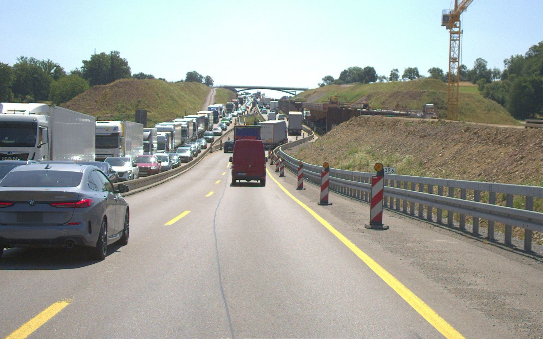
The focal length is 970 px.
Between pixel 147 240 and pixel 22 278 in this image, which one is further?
pixel 147 240

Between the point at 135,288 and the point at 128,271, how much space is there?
1940mm

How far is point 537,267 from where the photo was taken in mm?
15197

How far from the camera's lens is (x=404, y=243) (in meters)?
18.6

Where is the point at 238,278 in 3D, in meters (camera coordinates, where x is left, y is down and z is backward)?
(0.40, 1.45, -12.59)

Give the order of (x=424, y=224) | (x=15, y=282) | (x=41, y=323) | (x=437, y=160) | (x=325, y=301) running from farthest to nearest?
(x=437, y=160), (x=424, y=224), (x=15, y=282), (x=325, y=301), (x=41, y=323)

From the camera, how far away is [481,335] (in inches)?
344

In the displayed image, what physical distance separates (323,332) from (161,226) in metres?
13.7

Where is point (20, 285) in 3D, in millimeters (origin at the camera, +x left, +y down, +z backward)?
(3016, 1434, -11736)

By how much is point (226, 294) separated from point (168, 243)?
6.89 metres

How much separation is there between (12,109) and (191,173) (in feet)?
109

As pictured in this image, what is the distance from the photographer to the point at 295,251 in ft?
54.5

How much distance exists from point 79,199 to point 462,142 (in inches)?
2056

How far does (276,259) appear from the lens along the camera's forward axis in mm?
15063

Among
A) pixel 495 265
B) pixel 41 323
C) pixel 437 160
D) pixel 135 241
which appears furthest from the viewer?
pixel 437 160

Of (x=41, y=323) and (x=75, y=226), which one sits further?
(x=75, y=226)

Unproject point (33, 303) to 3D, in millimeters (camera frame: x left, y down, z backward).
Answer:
(2494, 1441, -10246)

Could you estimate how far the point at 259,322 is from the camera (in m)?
9.26

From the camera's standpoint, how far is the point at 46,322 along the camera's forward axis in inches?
355

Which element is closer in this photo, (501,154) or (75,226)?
(75,226)

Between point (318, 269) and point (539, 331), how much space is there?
199 inches

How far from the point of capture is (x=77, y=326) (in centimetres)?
884

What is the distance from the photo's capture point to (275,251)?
54.1ft
